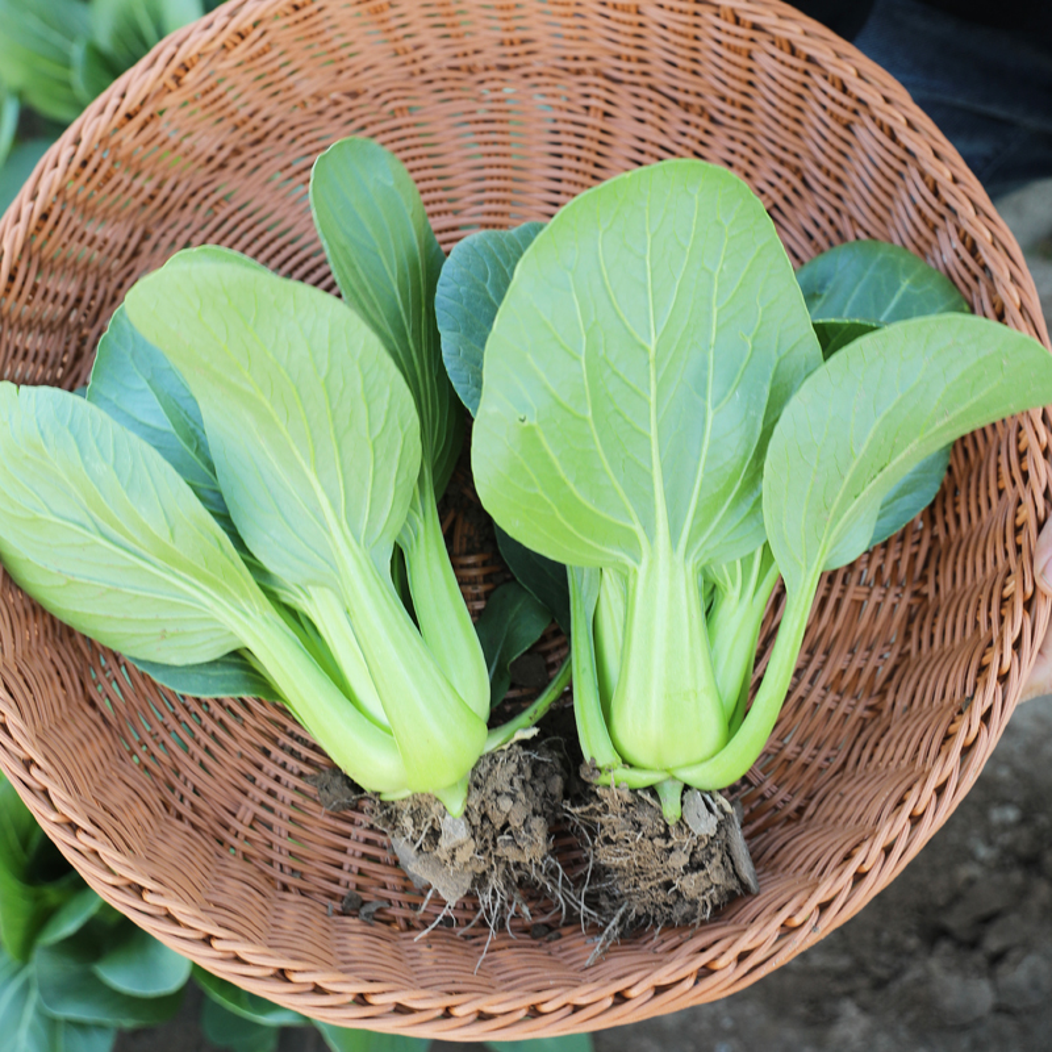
Q1. gripper aperture needed for the vegetable leaf seen at (642, 370)?
(a) 17.5 centimeters (b) 8.9 centimeters (c) 4.5 centimeters (d) 2.3 centimeters
A1. (b)

Q2. How broad is the soil clump on root seen at (488, 835)?
(a) 3.0 centimeters (b) 10.4 centimeters (c) 5.6 centimeters
A2. (c)

Q3. The green leafy vegetable seen at (409, 332) and the vegetable leaf seen at (642, 370): distance?
(a) 38.6 centimeters (b) 10.6 centimeters (c) 20.2 centimeters (d) 73.9 centimeters
A3. (b)

Q4. Give the true size of the light green leaf seen at (314, 476) along its longest axis.
(a) 2.3 centimeters (b) 18.8 centimeters (c) 9.3 centimeters (d) 4.6 centimeters
A4. (b)

Q5. From the camera, how far is the green leafy vegetable seen at (409, 332)?
(a) 43.2 centimeters (b) 95.0 centimeters (c) 208.7 centimeters (d) 19.7 centimeters
A5. (a)

Q6. Of the vegetable leaf seen at (642, 370) and the soil clump on root seen at (488, 835), which is a longer way from the camera?
(a) the vegetable leaf (b) the soil clump on root
A6. (b)

